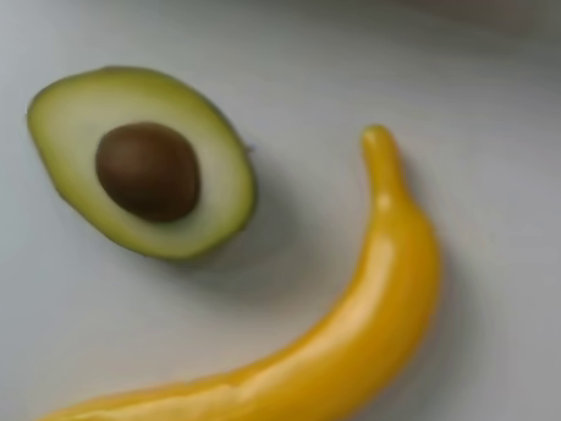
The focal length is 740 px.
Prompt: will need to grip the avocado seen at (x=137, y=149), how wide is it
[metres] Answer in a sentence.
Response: The avocado seen at (x=137, y=149) is approximately 0.061 metres in width.

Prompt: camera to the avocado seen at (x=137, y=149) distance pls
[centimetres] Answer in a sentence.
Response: The camera is separated from the avocado seen at (x=137, y=149) by 24.4 centimetres.

